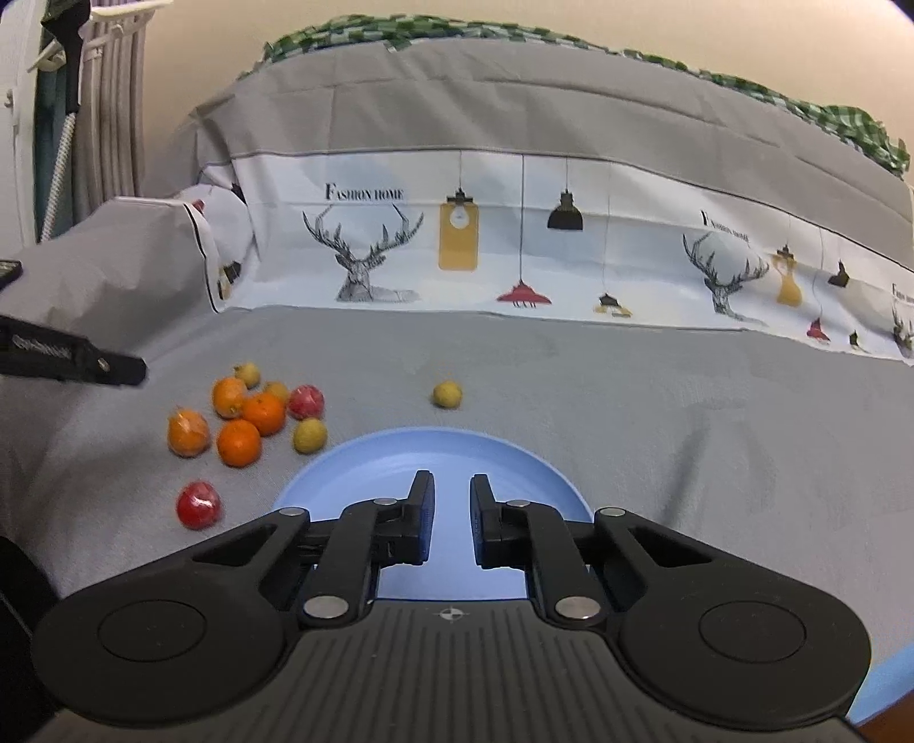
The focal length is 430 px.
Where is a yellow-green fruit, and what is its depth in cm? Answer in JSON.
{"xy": [309, 437], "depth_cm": 32.5}
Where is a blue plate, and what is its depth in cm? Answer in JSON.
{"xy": [376, 465], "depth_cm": 30.8}
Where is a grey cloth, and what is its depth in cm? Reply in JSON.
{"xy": [468, 94], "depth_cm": 57.1}
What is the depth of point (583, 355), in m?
0.487
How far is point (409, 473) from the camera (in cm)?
31.0
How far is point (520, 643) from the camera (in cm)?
4.9
